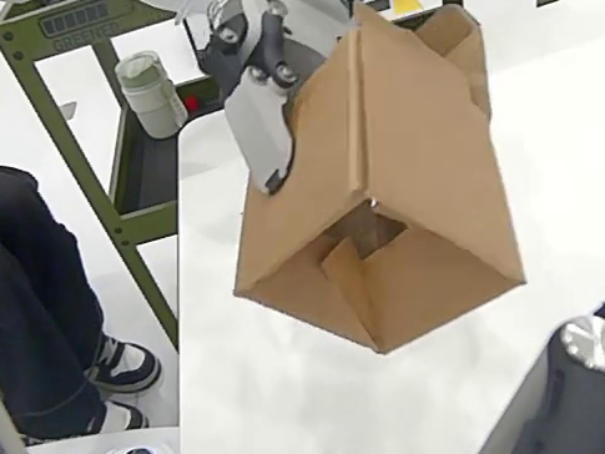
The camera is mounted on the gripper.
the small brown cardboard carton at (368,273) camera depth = 0.248 meters.
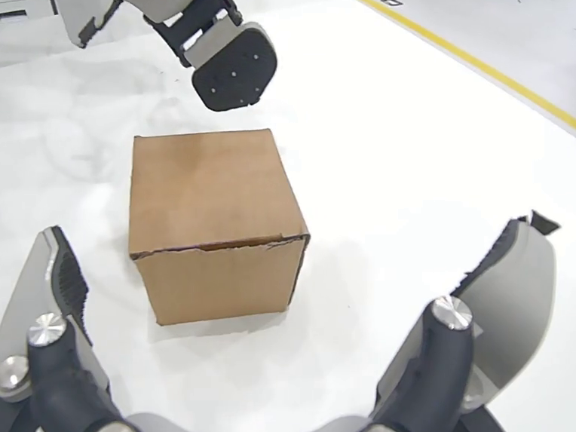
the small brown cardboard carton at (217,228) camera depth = 0.173 meters.
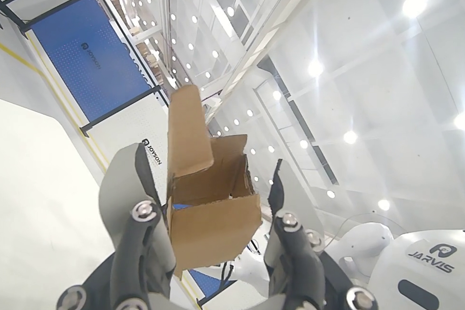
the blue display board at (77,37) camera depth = 2.832 meters.
